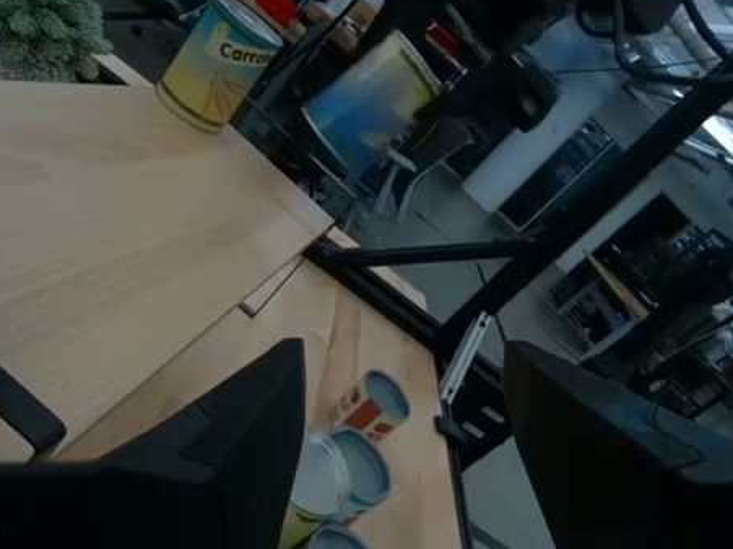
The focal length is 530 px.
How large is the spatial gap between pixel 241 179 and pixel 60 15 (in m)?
0.287

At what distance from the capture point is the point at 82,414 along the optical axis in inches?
7.77

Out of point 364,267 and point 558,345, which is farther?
point 558,345

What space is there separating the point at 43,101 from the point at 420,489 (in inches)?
19.28

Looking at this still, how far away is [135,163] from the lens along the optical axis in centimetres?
34.8

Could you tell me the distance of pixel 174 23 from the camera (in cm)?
338.6

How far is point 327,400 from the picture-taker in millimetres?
565

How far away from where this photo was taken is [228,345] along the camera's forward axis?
52.2cm

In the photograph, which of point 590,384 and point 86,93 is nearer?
point 590,384

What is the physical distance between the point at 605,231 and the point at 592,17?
184.47 inches

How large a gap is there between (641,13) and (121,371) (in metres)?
0.413

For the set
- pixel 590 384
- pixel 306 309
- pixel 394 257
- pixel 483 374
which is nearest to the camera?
pixel 590 384

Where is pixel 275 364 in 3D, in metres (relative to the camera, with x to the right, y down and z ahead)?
(-0.015, 0.015, 0.089)

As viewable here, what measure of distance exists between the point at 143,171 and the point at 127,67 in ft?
1.777

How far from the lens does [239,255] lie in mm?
357

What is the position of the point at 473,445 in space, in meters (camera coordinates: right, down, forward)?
(0.184, 0.294, 0.900)

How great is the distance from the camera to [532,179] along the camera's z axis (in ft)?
14.041

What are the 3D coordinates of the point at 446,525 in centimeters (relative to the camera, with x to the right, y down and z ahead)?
(8.3, 26.3, 54.8)

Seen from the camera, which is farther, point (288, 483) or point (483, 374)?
point (483, 374)

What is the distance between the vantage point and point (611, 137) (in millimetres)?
4078

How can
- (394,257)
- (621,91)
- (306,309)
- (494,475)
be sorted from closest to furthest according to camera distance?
(306,309)
(394,257)
(494,475)
(621,91)

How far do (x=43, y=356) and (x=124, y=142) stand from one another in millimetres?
201

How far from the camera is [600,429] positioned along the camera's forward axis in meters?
0.072
